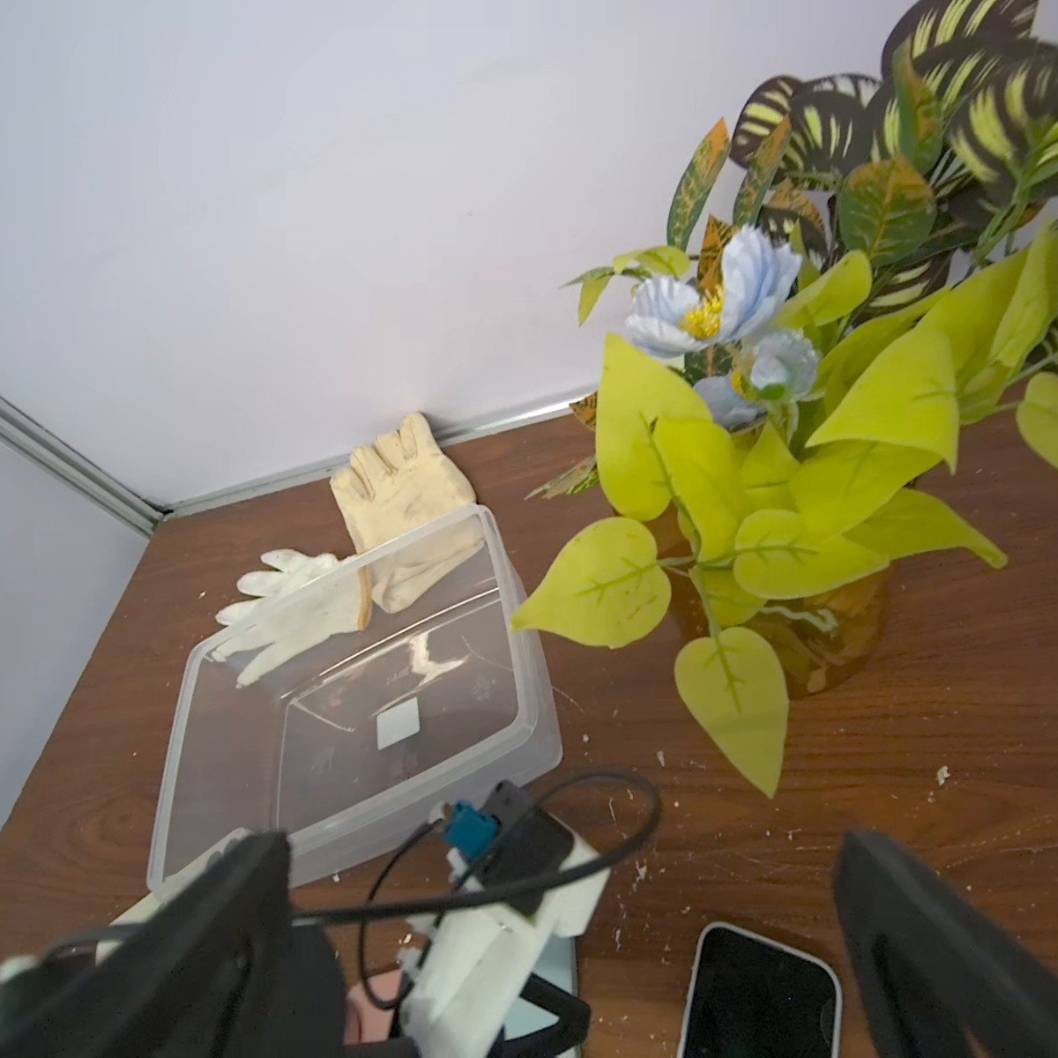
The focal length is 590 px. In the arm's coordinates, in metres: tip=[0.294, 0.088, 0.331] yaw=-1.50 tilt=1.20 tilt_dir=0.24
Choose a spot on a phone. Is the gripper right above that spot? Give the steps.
Phone: pixel (758, 1000)
Spot straight below the gripper: (749, 1013)
Offset right in the image ≈ 0.005 m
Offset up in the image ≈ 0.005 m
Image right, in the arm's axes = (cos(yaw), sin(yaw)) = (cos(-1.50), sin(-1.50)) = (0.071, -0.997)
Image up, in the arm's axes = (-sin(yaw), cos(yaw)) = (0.997, 0.071)
Move = offset right · image right + offset up · image up = 0.005 · (0.071, -0.997) + 0.005 · (0.997, 0.071) = (0.005, -0.005) m
Target = tip + move = (0.294, 0.088) + (0.005, -0.005) = (0.299, 0.083) m
Distance to move = √(0.005² + (-0.005)²) = 0.007 m
Lined up (within 0.02 m)? 0.007 < 0.02, so yes
